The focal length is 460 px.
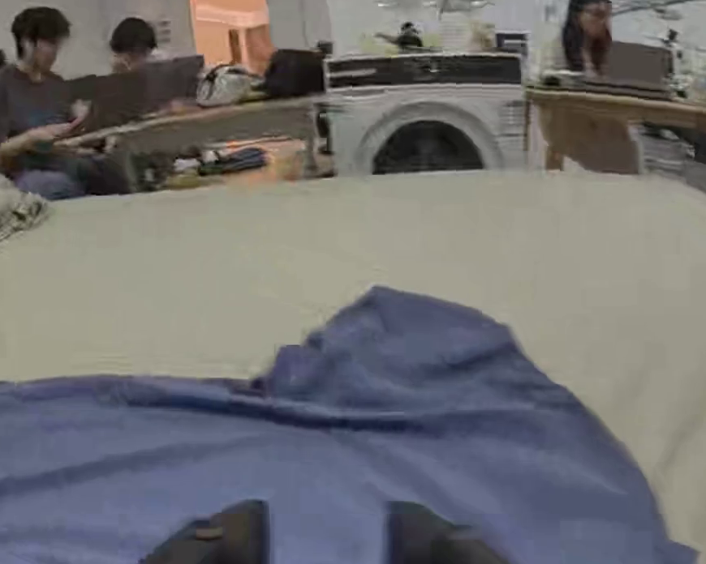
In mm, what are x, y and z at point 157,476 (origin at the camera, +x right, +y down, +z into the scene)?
(-125, 125, 262)

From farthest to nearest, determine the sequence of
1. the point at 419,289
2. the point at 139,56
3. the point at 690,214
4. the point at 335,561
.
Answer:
the point at 139,56 → the point at 690,214 → the point at 419,289 → the point at 335,561

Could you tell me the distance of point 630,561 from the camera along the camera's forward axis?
179 millimetres

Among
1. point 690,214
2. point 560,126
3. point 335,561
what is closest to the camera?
point 335,561

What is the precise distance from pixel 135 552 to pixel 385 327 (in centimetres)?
25.4

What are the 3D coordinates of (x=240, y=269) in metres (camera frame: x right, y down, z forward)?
(-0.141, -0.017, 0.567)

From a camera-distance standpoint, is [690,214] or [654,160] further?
[654,160]

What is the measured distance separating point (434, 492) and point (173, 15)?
683.7 cm

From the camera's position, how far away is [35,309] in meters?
0.497

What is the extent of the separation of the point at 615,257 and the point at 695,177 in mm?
3906

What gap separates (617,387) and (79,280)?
2.118 feet

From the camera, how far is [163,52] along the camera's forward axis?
217.35 inches

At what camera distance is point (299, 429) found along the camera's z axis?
0.300 m

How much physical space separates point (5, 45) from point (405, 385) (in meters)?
5.754

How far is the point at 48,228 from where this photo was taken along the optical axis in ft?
2.826

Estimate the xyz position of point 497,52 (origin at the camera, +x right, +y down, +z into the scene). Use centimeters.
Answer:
(42.9, -67.5, 121.4)

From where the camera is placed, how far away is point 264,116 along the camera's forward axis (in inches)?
53.01

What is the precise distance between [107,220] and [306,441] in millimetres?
779

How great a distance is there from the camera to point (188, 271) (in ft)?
1.877

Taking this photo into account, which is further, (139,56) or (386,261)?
(139,56)

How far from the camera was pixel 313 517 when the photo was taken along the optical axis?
23.6cm

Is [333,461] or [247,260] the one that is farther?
[247,260]

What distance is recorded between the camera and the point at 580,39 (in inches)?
67.32
